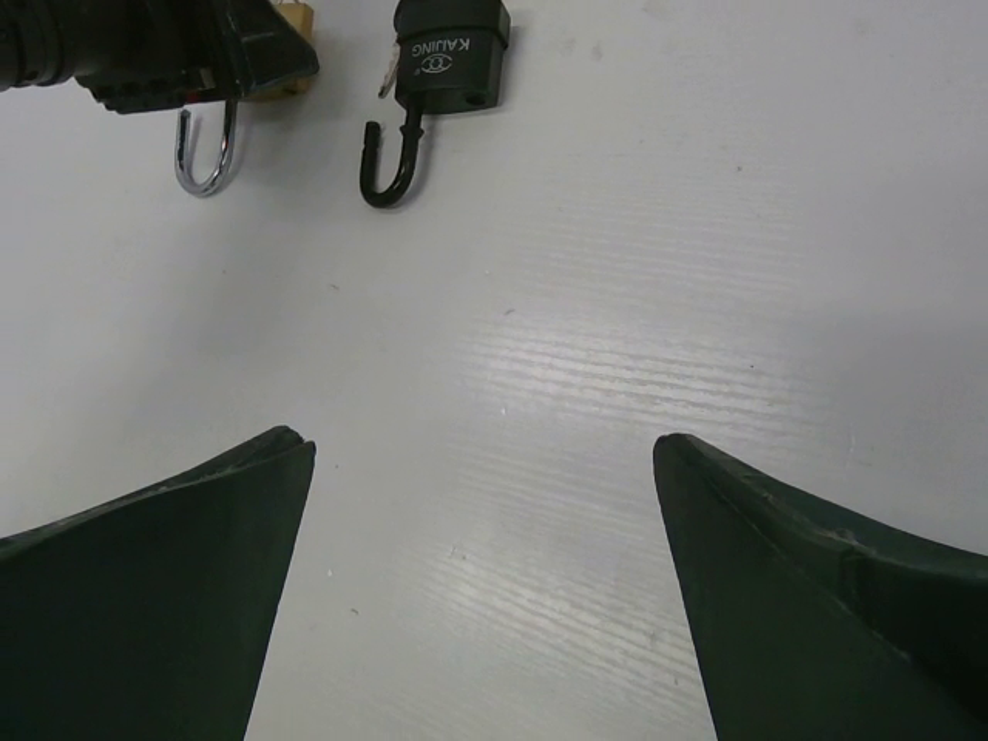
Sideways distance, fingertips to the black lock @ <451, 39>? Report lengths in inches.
0.7 in left
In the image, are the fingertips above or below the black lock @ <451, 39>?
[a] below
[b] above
a
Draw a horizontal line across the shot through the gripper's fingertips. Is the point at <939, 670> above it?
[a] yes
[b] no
b
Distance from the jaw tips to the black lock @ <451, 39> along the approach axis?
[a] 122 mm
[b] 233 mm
b
